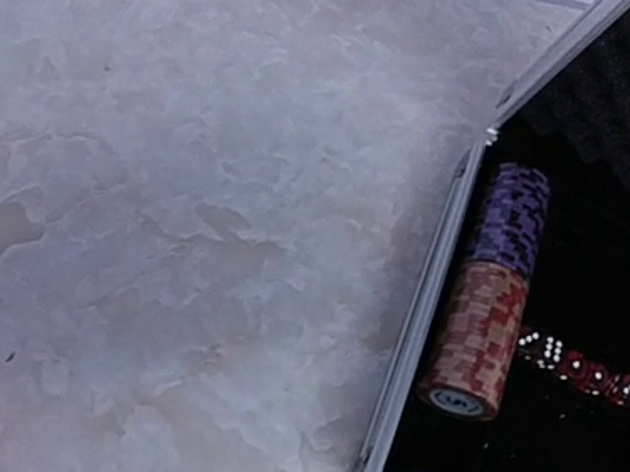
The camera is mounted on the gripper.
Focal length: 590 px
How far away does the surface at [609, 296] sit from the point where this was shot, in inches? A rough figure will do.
around 13 in
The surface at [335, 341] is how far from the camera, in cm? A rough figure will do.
around 29 cm
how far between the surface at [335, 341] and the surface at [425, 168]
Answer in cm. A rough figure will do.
around 13 cm
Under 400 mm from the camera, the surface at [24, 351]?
yes
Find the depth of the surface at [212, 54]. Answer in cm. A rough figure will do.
around 35 cm
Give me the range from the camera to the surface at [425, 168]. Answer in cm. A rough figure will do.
around 35 cm
